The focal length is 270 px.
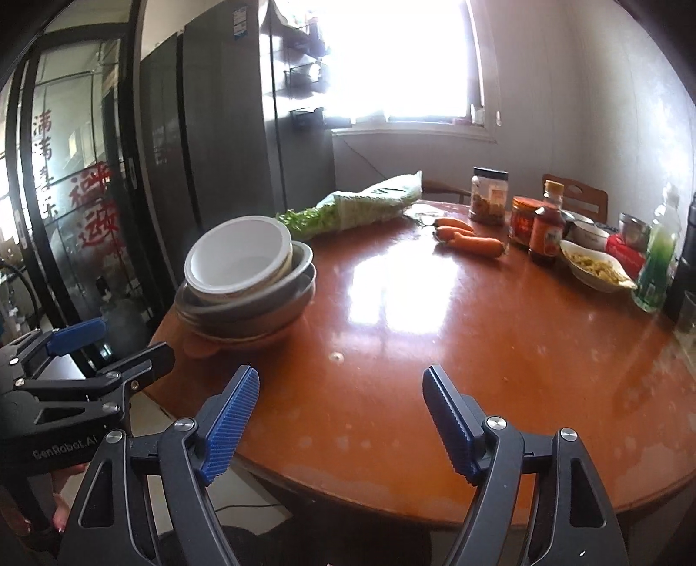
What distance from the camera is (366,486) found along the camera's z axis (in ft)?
0.467

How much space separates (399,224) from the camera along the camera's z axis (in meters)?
0.577

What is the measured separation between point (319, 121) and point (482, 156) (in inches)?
34.50

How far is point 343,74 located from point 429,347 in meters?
1.639

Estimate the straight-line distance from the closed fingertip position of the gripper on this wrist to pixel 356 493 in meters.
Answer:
0.089

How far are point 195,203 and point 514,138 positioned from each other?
5.495ft

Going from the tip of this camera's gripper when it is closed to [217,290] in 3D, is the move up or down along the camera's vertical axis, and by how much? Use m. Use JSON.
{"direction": "up", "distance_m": 0.043}

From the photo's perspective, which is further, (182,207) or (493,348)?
(182,207)

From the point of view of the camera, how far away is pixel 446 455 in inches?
6.12

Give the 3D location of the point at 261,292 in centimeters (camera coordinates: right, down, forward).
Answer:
(-6.6, -0.5, 20.9)

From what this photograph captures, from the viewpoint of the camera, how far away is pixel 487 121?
1.034 m

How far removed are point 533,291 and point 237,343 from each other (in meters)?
0.385

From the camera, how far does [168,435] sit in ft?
0.209

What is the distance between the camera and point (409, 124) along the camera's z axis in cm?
119.9

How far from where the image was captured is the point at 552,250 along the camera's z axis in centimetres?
36.3

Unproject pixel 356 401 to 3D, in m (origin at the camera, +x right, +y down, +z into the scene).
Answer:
(0.011, 0.082, 0.204)

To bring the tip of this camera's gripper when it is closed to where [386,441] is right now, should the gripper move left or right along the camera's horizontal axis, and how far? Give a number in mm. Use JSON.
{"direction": "right", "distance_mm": 30}

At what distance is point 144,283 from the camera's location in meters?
1.376

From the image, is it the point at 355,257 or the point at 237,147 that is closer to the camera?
the point at 355,257

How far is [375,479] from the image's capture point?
146mm

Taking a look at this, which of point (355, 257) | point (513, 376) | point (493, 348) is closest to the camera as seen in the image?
point (513, 376)

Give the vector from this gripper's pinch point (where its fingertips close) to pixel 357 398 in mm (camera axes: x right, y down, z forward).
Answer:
(11, 44, 77)

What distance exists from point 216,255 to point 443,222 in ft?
1.407

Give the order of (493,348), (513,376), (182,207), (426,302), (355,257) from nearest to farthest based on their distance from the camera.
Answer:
(513,376), (493,348), (426,302), (355,257), (182,207)

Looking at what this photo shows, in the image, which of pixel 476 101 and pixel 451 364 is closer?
pixel 451 364

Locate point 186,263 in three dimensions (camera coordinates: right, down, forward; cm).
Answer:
(-15.3, -3.4, 23.0)

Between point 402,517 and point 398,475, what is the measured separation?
0.031 metres
